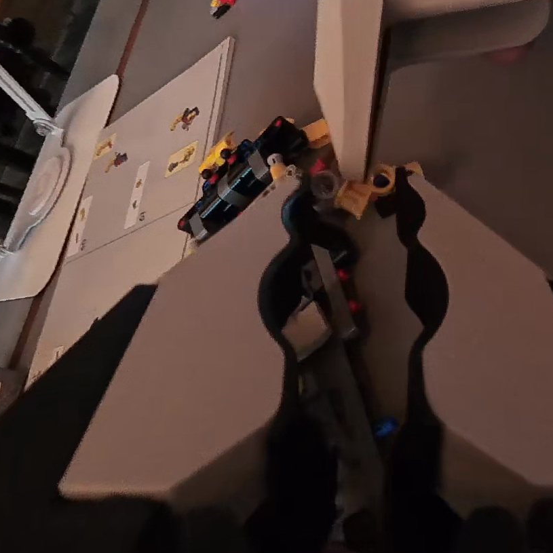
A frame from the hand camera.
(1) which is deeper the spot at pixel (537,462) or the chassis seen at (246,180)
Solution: the chassis seen at (246,180)
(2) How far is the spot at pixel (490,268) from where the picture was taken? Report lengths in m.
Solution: 0.093 m
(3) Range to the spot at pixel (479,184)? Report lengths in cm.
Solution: 19.2 cm
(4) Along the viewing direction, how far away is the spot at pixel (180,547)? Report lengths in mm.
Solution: 71 mm
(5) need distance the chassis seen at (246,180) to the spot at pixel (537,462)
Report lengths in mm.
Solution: 222 mm
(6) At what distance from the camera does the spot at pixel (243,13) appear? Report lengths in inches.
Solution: 15.4 in
